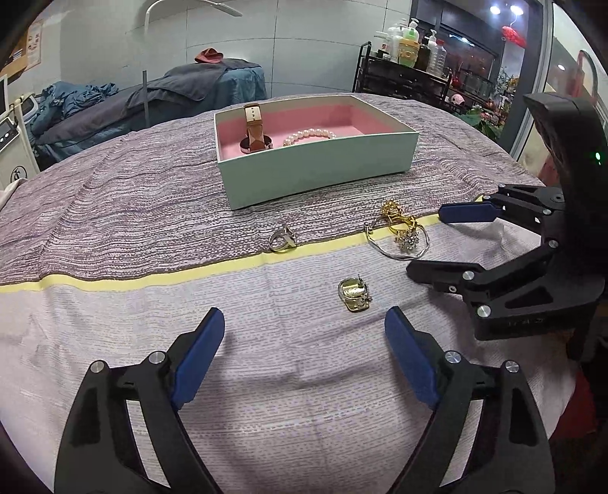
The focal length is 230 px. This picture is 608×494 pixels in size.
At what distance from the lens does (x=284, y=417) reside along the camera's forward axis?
9.1cm

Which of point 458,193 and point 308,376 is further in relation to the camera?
point 458,193

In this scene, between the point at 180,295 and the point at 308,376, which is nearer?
the point at 308,376

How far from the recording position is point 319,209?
0.20 meters

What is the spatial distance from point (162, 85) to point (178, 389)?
3.077 feet

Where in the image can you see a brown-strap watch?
[255,133]

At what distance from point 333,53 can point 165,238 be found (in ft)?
4.51

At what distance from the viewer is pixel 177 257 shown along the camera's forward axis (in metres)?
0.16

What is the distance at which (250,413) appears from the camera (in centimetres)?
9.1

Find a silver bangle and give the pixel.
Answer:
(398,256)

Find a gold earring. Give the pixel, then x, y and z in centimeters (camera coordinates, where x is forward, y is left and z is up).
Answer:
(354, 294), at (14.1, -3.2, -3.0)

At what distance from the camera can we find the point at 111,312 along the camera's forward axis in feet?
0.39

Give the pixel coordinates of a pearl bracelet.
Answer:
(310, 133)

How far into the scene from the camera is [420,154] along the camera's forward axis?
26.3cm

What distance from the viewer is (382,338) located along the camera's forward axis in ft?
0.39

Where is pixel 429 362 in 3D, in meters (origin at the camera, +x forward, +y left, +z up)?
(0.066, -0.044, -0.041)

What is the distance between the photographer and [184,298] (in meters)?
0.14

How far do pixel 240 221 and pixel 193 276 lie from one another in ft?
0.20

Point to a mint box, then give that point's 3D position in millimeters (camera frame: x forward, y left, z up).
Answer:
(319, 167), at (196, -14, 68)

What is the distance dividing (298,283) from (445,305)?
9.8 cm

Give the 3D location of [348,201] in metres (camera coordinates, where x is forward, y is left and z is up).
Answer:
(0.202, -0.040, 0.039)

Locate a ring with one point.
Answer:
(282, 240)

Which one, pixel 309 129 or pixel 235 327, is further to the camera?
pixel 309 129
